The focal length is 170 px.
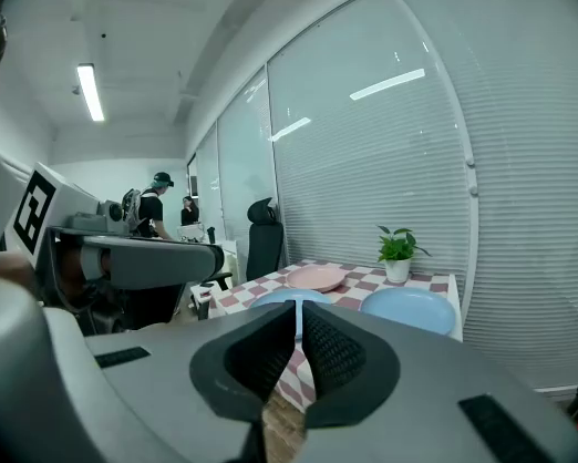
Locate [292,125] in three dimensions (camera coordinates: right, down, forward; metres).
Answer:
(0.021, -0.720, 1.011)

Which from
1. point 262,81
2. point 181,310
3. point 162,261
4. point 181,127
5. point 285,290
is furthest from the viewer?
point 181,127

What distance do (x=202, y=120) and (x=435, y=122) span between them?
3085mm

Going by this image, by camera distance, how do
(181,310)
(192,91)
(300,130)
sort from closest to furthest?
1. (300,130)
2. (181,310)
3. (192,91)

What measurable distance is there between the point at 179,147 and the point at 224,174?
258.7cm

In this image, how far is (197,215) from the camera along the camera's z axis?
9.746 ft

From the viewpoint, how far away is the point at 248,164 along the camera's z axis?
1438mm

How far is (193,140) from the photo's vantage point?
2.73 meters

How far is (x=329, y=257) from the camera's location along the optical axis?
0.99 metres

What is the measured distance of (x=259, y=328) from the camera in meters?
0.07

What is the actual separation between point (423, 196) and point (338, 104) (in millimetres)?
660

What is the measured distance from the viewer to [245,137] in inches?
56.43

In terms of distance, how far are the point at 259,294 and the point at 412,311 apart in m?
0.54

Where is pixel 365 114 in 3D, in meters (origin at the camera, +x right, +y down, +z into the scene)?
(0.380, -0.576, 0.665)

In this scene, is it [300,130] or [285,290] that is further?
[300,130]

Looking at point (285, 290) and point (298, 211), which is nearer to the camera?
point (285, 290)

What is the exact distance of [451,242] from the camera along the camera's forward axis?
51.6 cm

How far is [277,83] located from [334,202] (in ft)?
3.53

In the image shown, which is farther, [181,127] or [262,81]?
[181,127]

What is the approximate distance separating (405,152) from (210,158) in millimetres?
2373

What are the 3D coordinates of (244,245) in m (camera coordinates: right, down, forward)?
(-0.466, 0.147, 1.713)

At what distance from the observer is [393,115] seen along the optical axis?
0.58 meters

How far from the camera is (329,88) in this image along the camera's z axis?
29.92 inches
